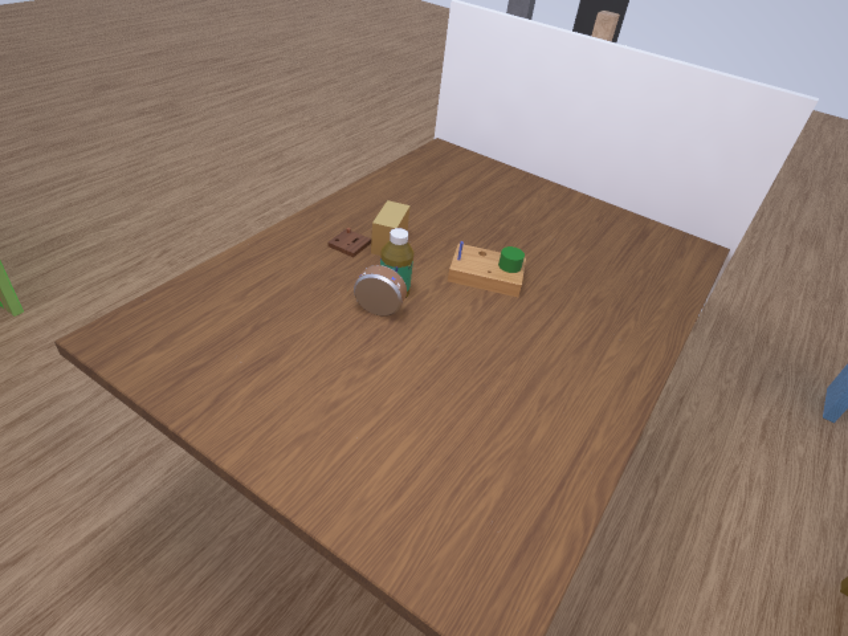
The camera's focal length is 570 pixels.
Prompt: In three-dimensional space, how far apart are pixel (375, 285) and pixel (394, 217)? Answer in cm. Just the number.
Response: 21

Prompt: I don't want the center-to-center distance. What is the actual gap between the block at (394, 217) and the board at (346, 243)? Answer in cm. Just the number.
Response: 1

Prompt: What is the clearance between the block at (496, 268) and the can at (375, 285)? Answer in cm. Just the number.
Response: 12

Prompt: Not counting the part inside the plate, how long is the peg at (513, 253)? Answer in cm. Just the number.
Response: 3

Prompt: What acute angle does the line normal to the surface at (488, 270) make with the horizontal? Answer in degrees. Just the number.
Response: 88

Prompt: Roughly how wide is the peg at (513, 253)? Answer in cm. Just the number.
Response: 4

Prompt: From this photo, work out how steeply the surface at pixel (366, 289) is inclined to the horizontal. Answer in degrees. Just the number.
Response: 90

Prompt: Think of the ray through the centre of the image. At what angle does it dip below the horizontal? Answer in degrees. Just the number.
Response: 41

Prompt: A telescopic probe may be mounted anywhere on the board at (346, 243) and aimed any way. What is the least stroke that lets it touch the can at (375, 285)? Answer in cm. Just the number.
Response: 13

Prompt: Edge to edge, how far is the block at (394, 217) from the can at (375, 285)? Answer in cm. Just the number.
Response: 14

